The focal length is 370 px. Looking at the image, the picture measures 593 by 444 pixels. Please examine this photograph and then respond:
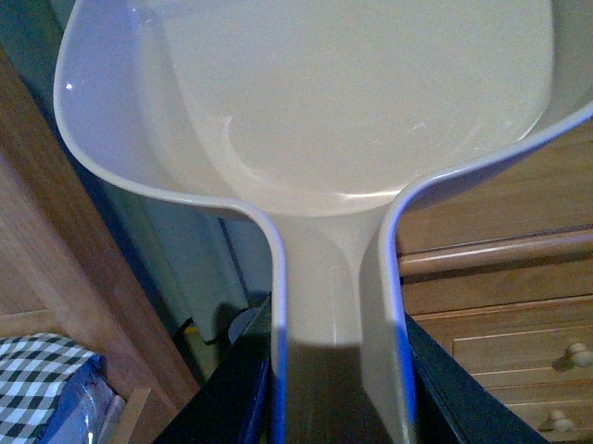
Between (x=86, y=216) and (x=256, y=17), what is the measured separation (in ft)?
0.96

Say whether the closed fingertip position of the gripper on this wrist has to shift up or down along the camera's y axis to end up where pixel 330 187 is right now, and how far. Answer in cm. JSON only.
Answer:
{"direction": "up", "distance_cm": 3.9}

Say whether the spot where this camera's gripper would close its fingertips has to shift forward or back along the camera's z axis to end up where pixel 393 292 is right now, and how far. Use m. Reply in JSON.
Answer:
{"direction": "back", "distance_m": 0.023}

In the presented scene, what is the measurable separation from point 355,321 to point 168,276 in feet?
3.11

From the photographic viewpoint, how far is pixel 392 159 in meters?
0.16

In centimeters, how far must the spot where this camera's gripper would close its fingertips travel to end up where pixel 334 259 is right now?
1.3

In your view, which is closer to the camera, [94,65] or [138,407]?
[94,65]

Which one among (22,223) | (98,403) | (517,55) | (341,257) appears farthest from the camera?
(98,403)

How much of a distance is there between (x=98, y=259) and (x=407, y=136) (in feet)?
1.15

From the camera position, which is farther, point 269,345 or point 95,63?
point 95,63

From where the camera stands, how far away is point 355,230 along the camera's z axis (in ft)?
0.34

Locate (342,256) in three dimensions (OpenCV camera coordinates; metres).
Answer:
(0.013, 0.009, 0.105)

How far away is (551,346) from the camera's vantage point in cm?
45.3

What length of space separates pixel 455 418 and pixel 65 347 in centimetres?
45.3

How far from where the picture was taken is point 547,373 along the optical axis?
18.99 inches

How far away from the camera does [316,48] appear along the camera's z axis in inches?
7.21

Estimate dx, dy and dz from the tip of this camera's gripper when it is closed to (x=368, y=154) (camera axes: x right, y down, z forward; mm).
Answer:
(24, -54, 65)

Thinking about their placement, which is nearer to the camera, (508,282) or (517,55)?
(517,55)

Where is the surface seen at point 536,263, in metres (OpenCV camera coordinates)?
(0.248, 0.038, 0.378)

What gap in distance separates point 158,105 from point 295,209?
96 mm

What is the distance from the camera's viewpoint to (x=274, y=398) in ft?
0.23

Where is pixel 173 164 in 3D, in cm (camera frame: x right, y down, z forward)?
(-6.0, -3.1, 18.3)

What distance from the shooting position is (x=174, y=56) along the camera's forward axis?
0.657ft

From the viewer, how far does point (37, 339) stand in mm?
415

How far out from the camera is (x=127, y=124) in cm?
17.9

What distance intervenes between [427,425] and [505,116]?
5.41 inches

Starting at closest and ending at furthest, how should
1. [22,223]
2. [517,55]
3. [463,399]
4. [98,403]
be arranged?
[463,399], [517,55], [22,223], [98,403]
